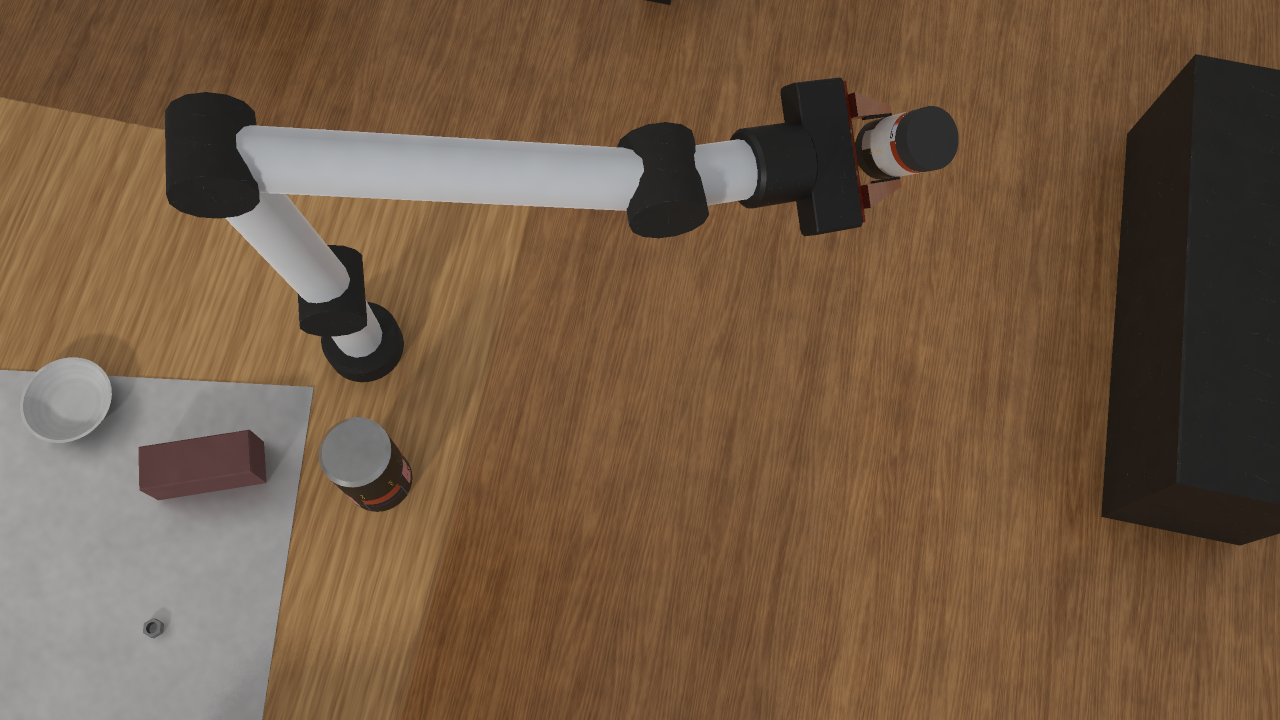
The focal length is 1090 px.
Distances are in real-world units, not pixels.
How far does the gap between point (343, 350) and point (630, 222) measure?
1.382 feet

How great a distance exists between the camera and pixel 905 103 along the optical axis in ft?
7.585

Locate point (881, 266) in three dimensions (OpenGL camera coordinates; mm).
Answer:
(484, 187, -2186)

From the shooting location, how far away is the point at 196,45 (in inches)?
91.06

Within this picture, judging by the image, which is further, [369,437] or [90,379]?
[90,379]

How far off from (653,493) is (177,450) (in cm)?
108.4

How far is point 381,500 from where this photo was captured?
3.457ft

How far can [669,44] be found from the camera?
234.5 cm

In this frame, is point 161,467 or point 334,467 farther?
point 161,467

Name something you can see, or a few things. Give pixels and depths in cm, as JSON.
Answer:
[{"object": "block", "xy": [201, 465], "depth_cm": 105.7}, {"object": "bottle", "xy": [907, 143], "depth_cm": 85.4}]

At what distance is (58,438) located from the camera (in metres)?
1.097

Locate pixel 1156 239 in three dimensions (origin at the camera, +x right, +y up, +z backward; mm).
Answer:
(962, 225, -2033)

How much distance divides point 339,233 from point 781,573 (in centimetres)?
111.1

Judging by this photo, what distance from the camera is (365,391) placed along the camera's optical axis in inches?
44.86

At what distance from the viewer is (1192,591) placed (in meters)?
1.990

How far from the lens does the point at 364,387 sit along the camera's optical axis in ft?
3.743

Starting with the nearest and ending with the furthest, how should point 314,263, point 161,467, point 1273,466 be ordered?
point 314,263, point 161,467, point 1273,466

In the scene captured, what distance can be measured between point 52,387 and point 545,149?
25.75 inches
